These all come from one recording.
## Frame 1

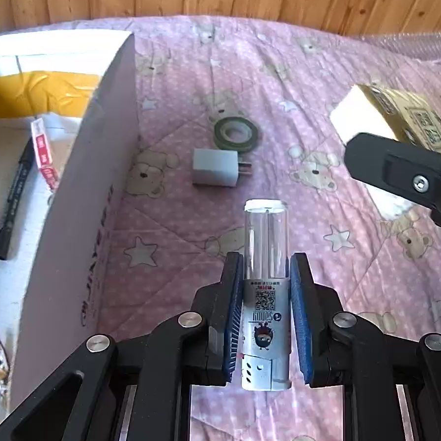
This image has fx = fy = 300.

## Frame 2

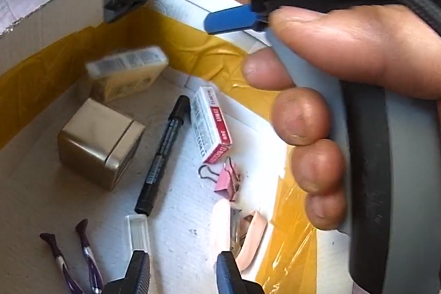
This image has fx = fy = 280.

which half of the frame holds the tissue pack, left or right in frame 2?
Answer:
left
